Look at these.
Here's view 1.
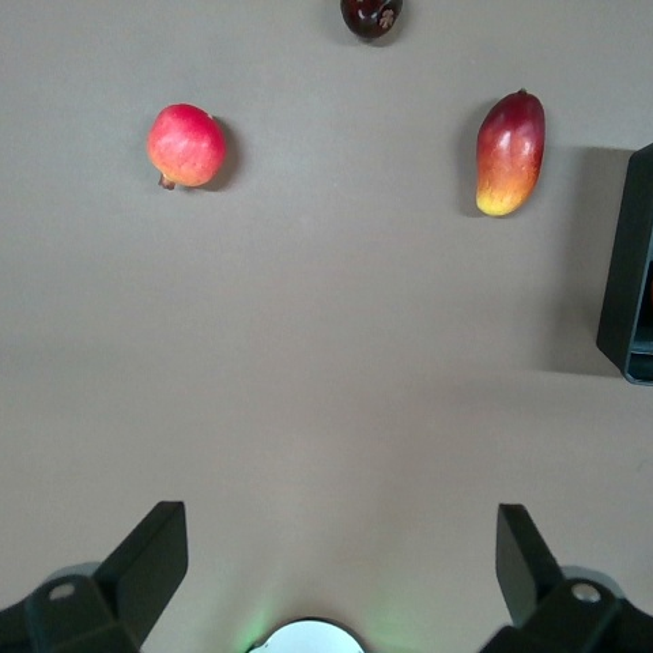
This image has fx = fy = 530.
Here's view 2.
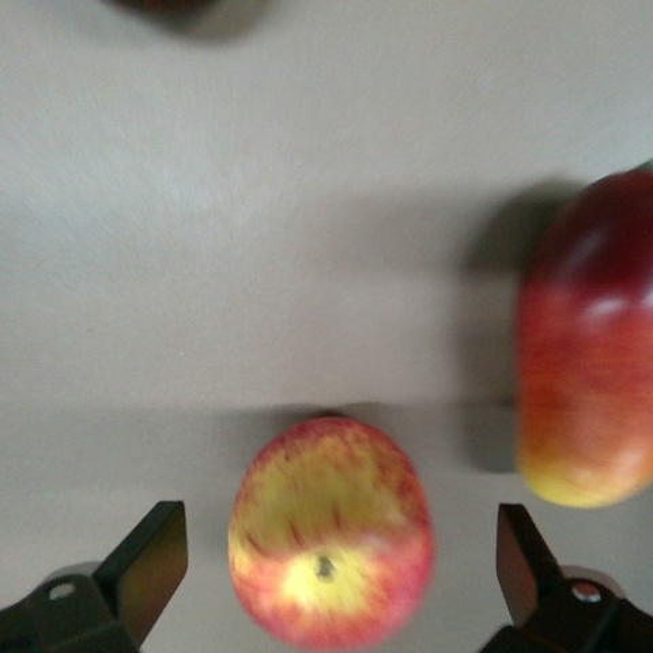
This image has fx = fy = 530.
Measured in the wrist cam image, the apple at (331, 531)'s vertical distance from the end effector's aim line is 0.1 inches up.
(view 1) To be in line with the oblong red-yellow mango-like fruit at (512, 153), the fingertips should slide 5.7 inches right.
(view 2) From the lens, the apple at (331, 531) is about 6.3 inches away.
